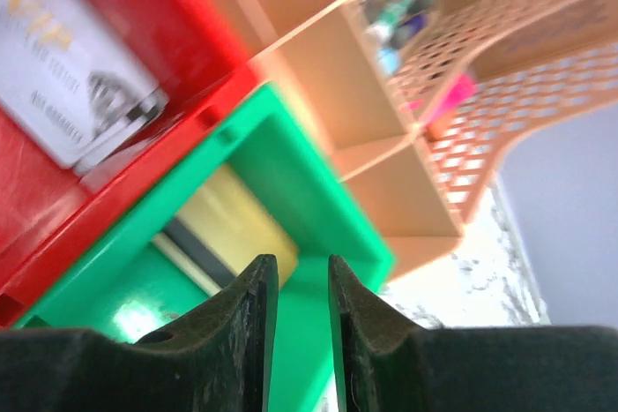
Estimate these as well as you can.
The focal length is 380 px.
Query: If the end effector travels 6.3 in straight along where it's pointed, does it stop short of the silvery-grey credit card?
Result: No
Query: Where does the silvery-grey credit card sit laterally compared with the fingertips? Tell me briefly.
Result: Looks like 4.6 in to the left.
